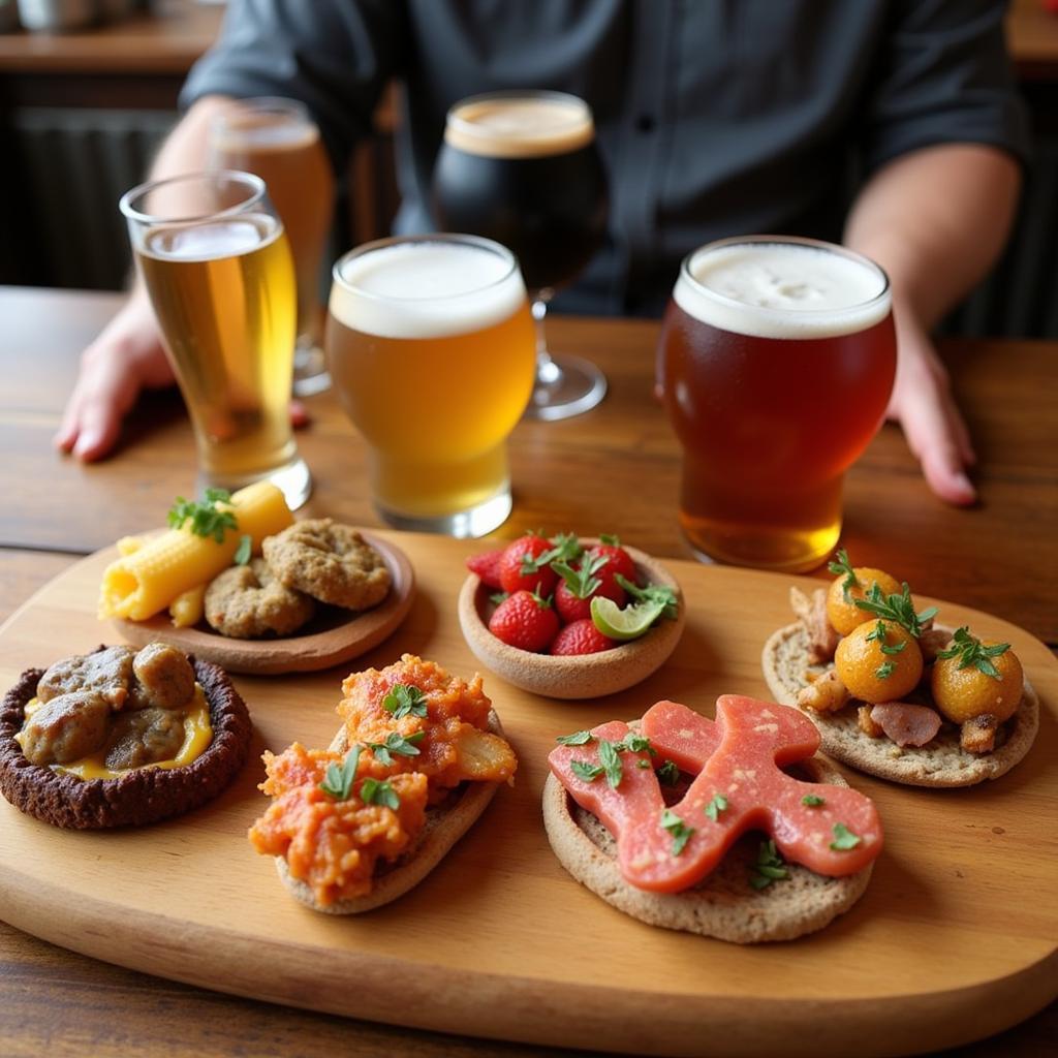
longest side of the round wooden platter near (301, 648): 11 centimetres
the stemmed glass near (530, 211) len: 16 centimetres
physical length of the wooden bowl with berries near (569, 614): 8 centimetres
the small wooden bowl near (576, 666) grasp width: 8 centimetres
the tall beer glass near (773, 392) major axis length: 13 centimetres
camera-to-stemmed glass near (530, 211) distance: 79 centimetres
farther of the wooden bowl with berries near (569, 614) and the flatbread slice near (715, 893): The wooden bowl with berries
